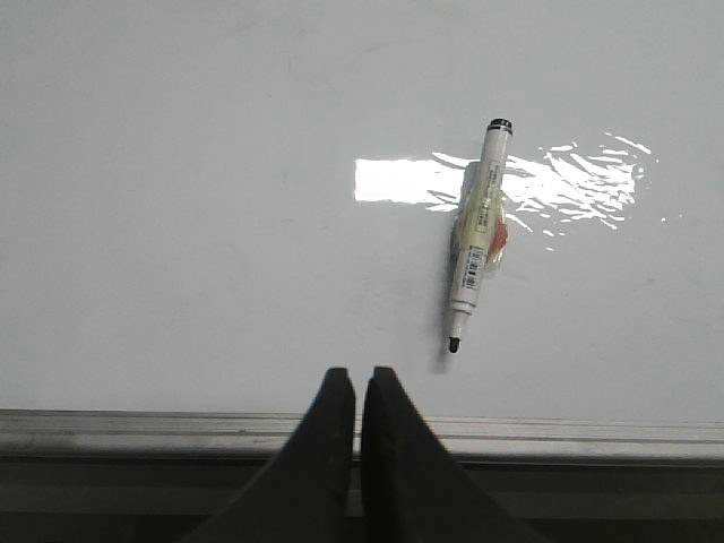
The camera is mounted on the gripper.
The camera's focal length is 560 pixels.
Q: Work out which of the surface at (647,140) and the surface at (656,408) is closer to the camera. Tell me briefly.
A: The surface at (656,408).
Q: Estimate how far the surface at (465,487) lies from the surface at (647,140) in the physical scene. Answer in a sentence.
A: I get 13.6 in.
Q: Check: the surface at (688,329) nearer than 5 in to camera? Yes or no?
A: no
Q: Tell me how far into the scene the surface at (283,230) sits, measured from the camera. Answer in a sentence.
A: The camera is 12.3 in from the surface at (283,230).
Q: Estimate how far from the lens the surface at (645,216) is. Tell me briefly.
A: 13.4 in.
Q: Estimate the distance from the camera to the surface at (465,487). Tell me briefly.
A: Around 2.9 in.
